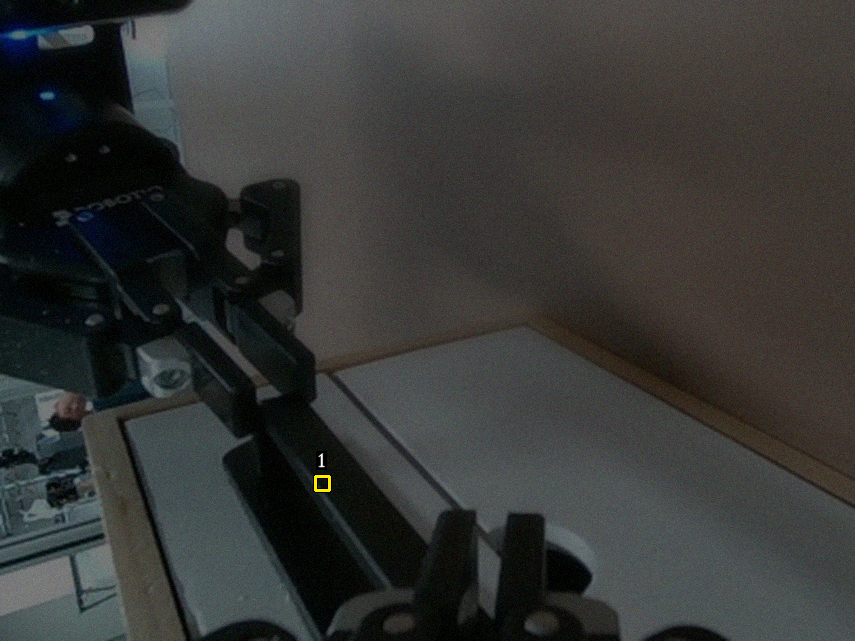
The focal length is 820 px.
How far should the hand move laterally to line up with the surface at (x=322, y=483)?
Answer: Should be 46 millimetres left.
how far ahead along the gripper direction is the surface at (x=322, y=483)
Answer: About 45 millimetres.
